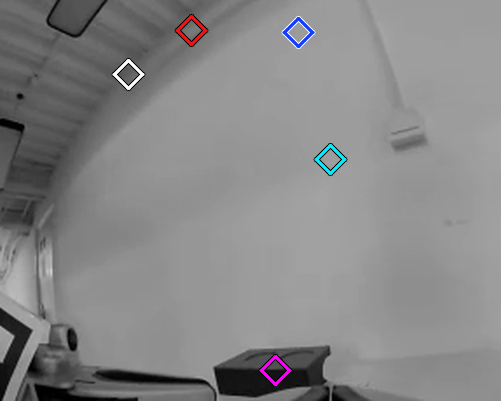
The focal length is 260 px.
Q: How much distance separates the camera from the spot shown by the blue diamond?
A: 88.9cm.
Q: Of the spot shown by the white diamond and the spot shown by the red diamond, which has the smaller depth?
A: The spot shown by the red diamond.
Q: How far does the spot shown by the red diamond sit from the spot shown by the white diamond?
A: 59.9cm.
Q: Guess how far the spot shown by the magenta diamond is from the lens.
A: 45.4cm.
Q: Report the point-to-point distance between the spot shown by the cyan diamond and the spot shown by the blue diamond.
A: 52.8cm.
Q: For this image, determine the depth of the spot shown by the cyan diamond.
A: 70.3cm.
